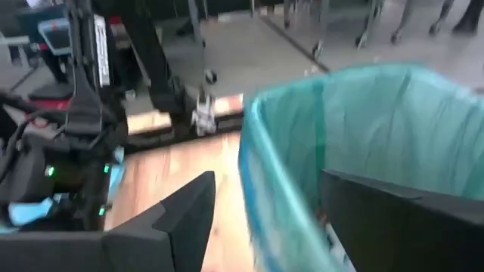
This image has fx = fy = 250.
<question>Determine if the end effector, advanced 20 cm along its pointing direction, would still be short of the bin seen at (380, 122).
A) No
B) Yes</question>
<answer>A</answer>
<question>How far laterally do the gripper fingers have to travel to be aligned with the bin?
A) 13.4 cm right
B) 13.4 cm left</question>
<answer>A</answer>
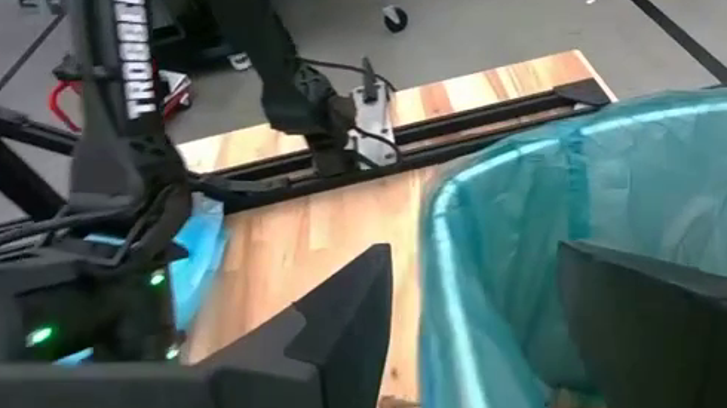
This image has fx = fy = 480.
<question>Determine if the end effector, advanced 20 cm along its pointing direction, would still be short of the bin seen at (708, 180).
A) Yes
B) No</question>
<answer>B</answer>
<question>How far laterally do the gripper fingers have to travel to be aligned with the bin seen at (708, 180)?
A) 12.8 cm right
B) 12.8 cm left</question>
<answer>A</answer>
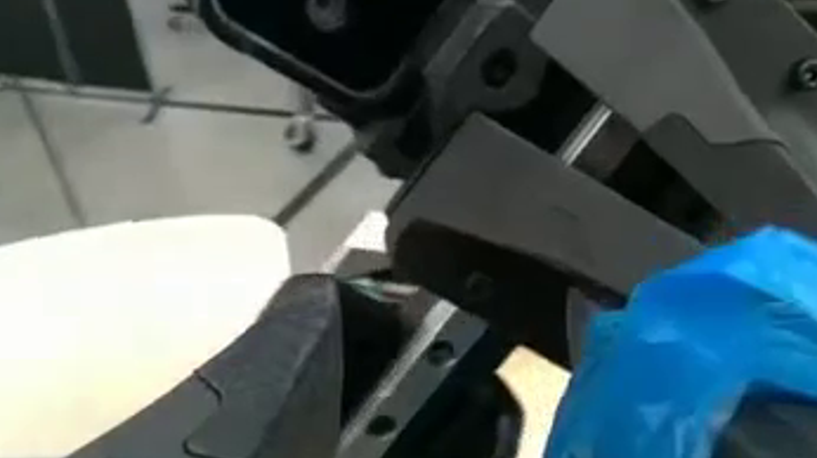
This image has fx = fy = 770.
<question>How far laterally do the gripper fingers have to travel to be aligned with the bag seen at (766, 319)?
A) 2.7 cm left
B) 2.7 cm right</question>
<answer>B</answer>
